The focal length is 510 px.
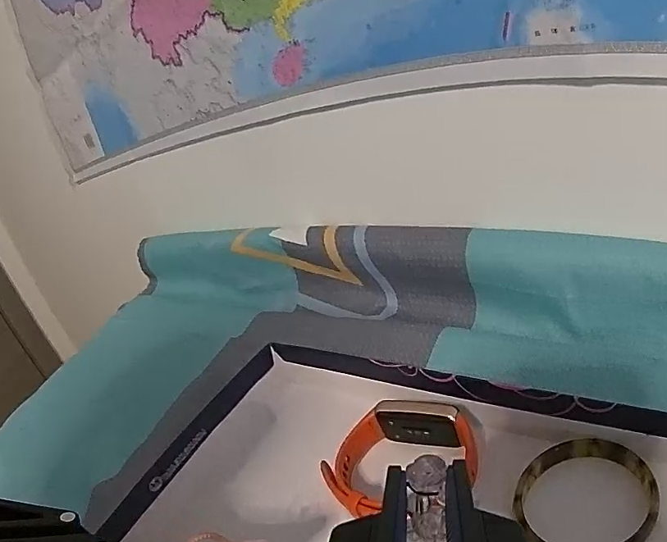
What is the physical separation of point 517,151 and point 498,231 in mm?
55

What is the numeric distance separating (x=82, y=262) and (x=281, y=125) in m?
0.661

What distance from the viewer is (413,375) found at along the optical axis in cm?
24.3

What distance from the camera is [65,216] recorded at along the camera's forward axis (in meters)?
0.806

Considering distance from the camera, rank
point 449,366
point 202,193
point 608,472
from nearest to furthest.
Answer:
point 608,472, point 449,366, point 202,193

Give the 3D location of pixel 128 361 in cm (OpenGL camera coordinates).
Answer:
(-19.2, -7.5, -43.3)

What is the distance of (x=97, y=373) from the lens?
1.432 feet

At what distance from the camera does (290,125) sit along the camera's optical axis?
0.373 m

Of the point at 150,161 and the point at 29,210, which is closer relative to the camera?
the point at 150,161

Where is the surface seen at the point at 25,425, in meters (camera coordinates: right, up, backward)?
(-0.306, -0.131, -0.406)

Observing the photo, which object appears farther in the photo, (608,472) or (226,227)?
(226,227)

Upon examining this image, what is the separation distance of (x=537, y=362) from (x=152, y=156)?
0.446 meters

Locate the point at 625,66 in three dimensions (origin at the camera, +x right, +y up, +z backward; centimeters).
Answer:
(13.9, 11.0, -20.7)

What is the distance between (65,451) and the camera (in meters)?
0.348

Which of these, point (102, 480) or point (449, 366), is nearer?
point (449, 366)

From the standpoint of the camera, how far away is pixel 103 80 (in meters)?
0.501

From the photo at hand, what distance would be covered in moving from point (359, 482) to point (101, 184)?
0.576 meters

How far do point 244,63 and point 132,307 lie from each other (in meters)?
0.309

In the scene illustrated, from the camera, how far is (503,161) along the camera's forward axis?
283 mm

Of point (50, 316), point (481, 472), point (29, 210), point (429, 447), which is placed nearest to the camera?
point (481, 472)

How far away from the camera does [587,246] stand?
0.263m

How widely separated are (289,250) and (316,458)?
0.208m

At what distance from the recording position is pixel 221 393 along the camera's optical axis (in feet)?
0.933
